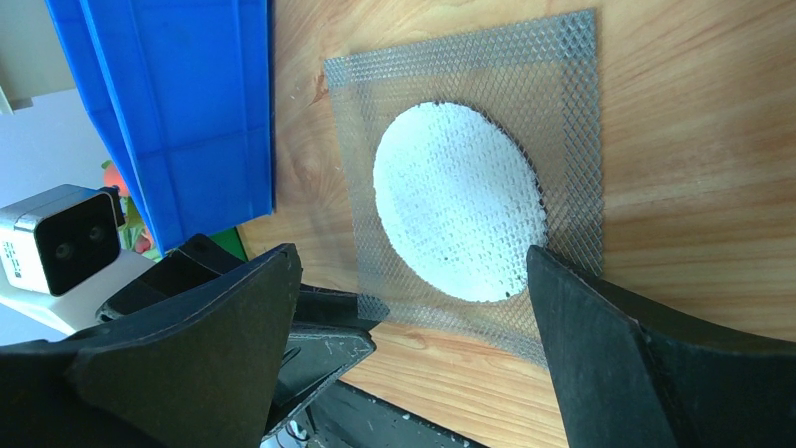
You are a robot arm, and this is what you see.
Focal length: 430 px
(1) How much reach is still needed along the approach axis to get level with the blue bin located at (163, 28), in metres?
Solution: 0.116 metres.
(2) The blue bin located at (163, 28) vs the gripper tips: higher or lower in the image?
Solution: Higher.
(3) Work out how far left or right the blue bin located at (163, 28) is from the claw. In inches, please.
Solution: Left by 4.7 inches.
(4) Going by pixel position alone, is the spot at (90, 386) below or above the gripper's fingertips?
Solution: Below.
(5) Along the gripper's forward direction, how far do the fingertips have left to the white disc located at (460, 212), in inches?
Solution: 1.0 inches.
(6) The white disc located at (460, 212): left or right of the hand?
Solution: Right.
